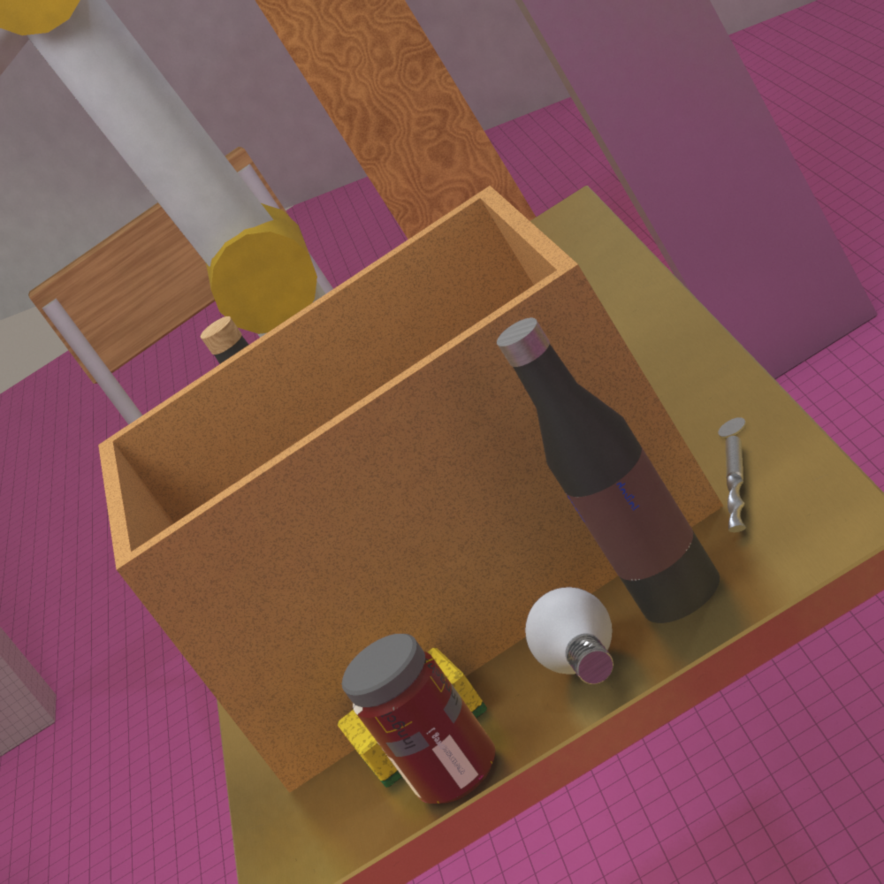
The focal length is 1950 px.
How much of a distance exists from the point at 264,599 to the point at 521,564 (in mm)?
186

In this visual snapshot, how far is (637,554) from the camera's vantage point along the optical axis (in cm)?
130.8

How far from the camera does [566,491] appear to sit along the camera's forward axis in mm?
1304

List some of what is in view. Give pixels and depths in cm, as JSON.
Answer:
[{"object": "coin", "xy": [732, 428], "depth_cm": 150.4}]

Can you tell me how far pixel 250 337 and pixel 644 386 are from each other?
12.688 ft

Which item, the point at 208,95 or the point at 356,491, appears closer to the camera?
the point at 356,491

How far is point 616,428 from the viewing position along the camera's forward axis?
1283mm

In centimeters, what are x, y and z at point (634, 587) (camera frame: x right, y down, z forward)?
(13.1, 9.9, 133.0)

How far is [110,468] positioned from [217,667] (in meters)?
0.220

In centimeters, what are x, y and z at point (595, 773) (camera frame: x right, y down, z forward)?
(21.7, 46.9, 276.1)

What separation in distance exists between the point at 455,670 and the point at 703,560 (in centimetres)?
18.9

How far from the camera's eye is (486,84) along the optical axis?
5.454 meters

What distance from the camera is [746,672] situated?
128.9cm

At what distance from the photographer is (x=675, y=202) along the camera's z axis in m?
3.265

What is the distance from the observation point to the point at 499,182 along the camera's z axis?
3663 mm

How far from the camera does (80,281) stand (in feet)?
10.279

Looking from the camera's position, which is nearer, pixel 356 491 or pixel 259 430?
pixel 356 491

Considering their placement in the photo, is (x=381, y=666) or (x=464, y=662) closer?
(x=381, y=666)
